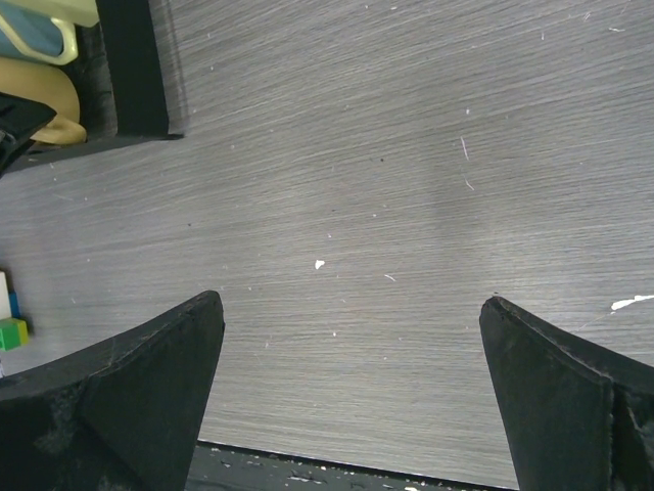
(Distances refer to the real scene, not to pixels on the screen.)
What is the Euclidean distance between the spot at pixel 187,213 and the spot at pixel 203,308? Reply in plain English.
33.3 centimeters
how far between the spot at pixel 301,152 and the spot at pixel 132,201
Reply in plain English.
21.8 centimeters
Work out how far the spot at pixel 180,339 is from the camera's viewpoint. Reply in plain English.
Estimated at 11.6 centimeters.
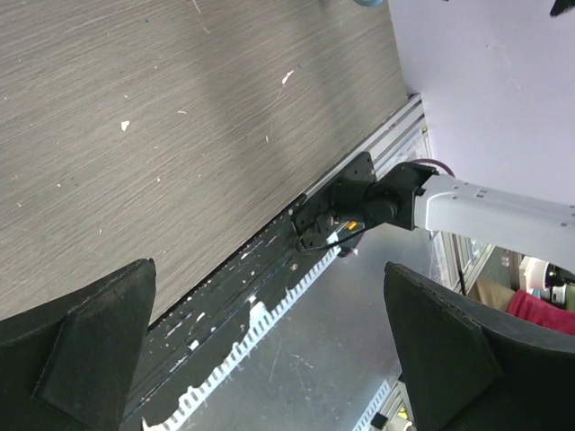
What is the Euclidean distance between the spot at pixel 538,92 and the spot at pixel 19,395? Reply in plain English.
75.8 centimeters
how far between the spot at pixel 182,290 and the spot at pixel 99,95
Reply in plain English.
22.1 centimeters
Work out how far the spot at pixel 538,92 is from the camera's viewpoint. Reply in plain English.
Estimated at 63.2 centimeters.
